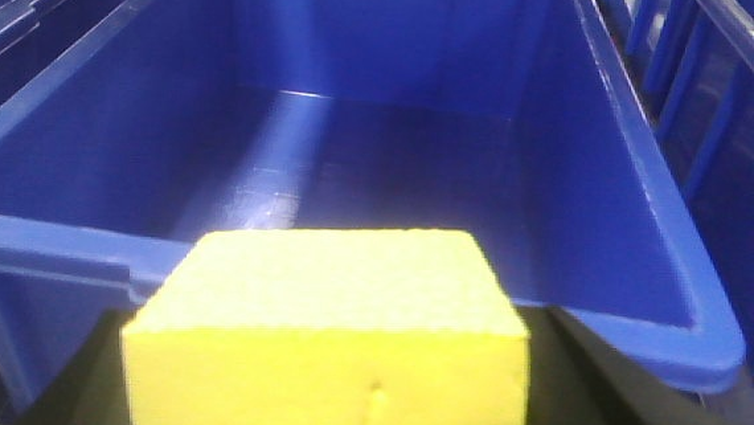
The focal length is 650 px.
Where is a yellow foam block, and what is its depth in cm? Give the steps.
Position in the image: (314, 371)
Endpoints: (126, 372), (527, 372)
Apparent size = 527 − 126 = 401 px
Real size ≈ 4.8 cm
Depth = focal length × real size ÷ apparent size = 650 × 4.8 ÷ 401 = 7.8 cm
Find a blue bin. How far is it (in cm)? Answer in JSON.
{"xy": [291, 80], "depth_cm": 72.9}
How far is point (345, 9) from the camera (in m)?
0.678
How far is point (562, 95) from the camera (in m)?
0.533
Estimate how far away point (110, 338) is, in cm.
9.8
